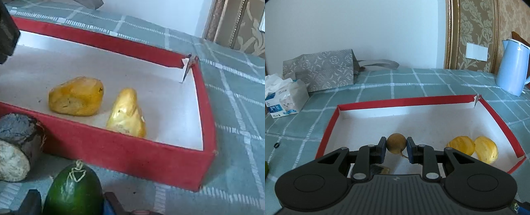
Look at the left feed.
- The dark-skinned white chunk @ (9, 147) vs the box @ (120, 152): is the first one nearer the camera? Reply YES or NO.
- YES
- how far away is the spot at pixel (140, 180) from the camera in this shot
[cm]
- 21.0 centimetres
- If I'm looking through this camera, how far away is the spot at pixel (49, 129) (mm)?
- 192 millimetres
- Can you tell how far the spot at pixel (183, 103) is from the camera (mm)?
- 326 millimetres
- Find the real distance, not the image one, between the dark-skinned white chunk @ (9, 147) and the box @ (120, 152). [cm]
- 7.2 centimetres
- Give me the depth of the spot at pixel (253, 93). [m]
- 0.445 metres
